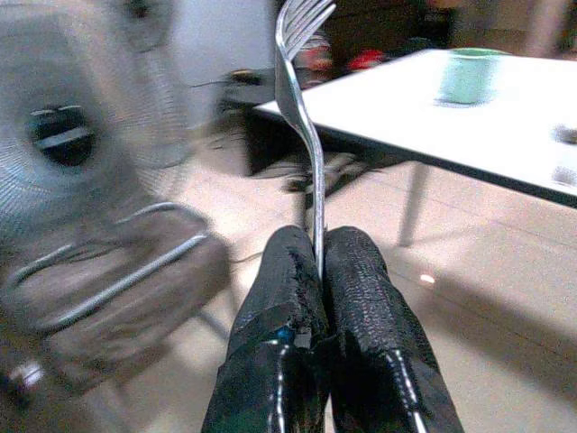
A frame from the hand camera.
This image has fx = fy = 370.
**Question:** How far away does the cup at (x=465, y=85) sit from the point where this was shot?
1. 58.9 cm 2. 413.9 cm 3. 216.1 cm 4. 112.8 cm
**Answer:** 1

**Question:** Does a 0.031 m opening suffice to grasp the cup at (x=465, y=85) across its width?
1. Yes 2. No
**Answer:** 2

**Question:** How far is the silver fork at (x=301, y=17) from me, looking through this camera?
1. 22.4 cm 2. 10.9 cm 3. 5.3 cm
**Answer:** 2

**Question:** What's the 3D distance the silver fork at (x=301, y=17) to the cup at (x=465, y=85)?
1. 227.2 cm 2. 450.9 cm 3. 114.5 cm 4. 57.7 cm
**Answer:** 4

